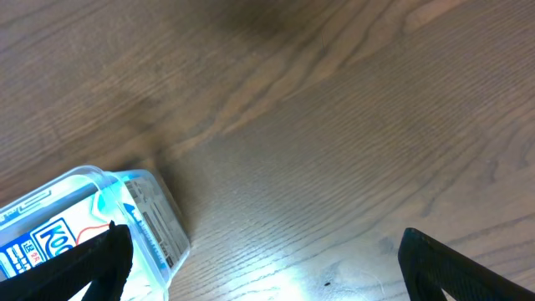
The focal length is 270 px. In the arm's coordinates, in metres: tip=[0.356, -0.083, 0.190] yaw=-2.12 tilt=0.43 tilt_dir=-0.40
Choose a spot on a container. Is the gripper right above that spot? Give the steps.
Container: at (63, 213)
Spot straight below the gripper: (278, 181)
Gap right in the image ≈ -0.221 m
Gap up in the image ≈ -0.033 m
Image right, in the arm's axes = (cos(yaw), sin(yaw)) = (cos(-2.12), sin(-2.12)) = (-0.522, -0.853)
Image up, in the arm's axes = (-sin(yaw), cos(yaw)) = (0.853, -0.522)
Move = gap right · image right + gap up · image up = -0.221 · (-0.522, -0.853) + (-0.033) · (0.853, -0.522) = (0.087, 0.206) m
Target = tip + move = (0.356, -0.083) + (0.087, 0.206) = (0.443, 0.123) m
Distance to move = √(0.087² + 0.206²) = 0.224 m
Lined up (within 0.02 m)? 0.224 ≥ 0.02, so no
